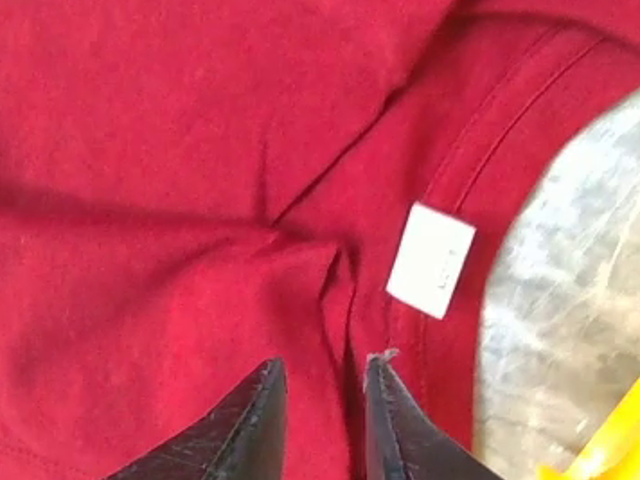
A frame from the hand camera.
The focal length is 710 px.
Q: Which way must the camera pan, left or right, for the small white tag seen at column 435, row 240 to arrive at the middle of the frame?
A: right
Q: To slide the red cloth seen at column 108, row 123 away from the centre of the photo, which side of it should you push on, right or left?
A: right
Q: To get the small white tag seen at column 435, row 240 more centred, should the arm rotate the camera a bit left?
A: no
